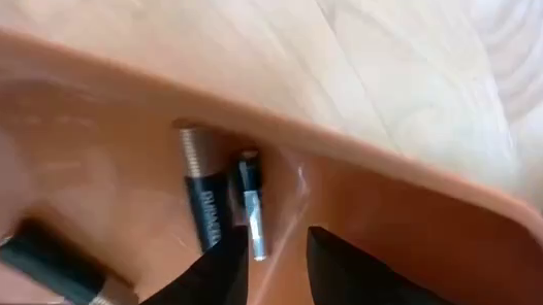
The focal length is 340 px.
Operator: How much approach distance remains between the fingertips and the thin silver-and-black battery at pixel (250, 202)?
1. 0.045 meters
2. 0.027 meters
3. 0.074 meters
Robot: 2
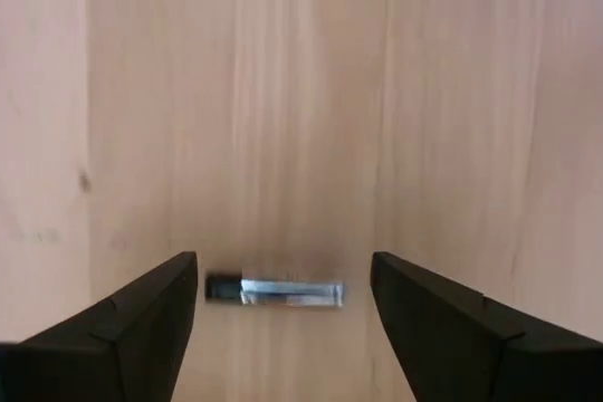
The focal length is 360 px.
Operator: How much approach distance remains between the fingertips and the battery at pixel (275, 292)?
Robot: 0.006 meters
